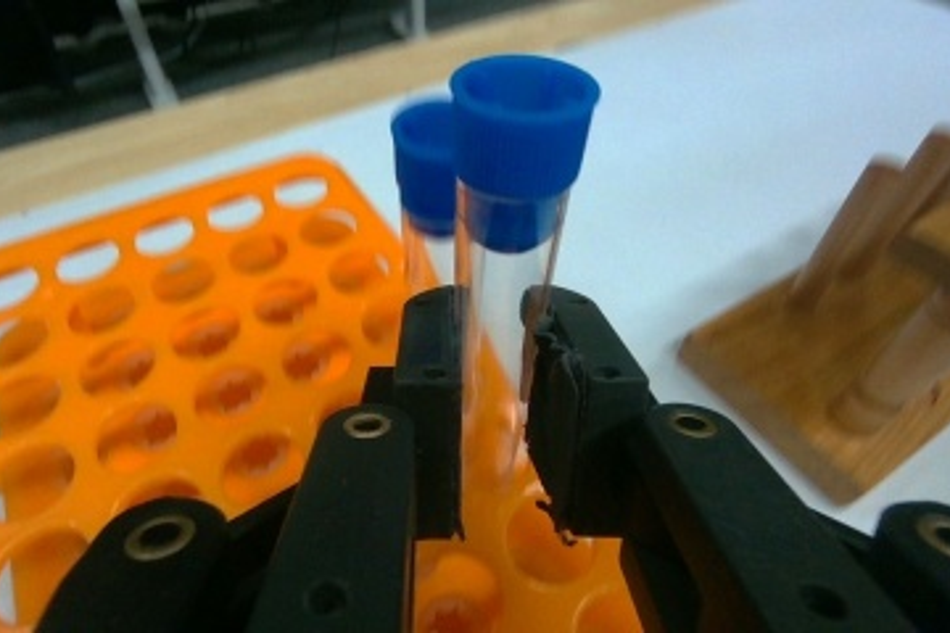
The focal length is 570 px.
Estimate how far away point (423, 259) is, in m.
0.090
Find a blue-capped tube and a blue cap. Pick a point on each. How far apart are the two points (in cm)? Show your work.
Blue-capped tube: at (523, 96), depth ≈ 5.7 cm
Blue cap: at (423, 122), depth ≈ 7.6 cm
Difference across the image ≈ 1.1 cm
Depth difference = 7.6 − 5.7 = 1.9 cm
Distance = √(difference across the image² + depth difference²) = √(1.1² + 1.9²) = 2.2 cm
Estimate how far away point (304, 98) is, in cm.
36.2
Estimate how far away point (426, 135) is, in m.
0.075
